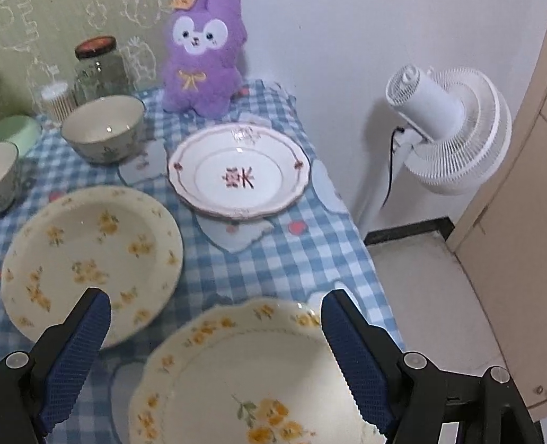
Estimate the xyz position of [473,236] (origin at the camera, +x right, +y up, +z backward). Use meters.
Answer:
(0.838, -0.068, -1.175)

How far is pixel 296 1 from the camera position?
0.513 m

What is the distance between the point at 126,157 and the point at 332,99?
483 mm

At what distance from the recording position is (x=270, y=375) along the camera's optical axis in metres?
0.265

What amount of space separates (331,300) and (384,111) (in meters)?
0.778

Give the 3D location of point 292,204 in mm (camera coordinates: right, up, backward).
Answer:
(24, 21, -408)

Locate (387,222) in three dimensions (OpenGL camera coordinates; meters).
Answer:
(0.445, -0.006, -1.213)

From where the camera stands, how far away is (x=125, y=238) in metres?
0.339

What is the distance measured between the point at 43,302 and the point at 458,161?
694 millimetres

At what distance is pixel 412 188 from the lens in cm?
108.2

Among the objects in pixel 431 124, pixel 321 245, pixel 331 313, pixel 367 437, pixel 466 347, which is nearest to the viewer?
pixel 331 313

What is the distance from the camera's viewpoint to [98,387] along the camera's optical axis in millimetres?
240

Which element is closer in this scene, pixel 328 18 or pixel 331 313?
pixel 331 313

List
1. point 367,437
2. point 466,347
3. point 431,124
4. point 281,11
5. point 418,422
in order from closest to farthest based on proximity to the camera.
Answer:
1. point 418,422
2. point 367,437
3. point 281,11
4. point 431,124
5. point 466,347

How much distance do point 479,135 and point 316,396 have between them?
1.785 feet

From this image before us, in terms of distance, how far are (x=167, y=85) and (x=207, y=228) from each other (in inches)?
10.88

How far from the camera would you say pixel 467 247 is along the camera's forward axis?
1217mm

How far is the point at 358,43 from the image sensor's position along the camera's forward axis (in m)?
0.611

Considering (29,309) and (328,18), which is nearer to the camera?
(29,309)

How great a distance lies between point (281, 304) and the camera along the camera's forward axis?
0.283 metres

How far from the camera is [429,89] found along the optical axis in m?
0.524

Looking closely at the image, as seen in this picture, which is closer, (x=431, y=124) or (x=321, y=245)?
(x=321, y=245)

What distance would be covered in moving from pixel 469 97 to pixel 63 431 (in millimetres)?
821
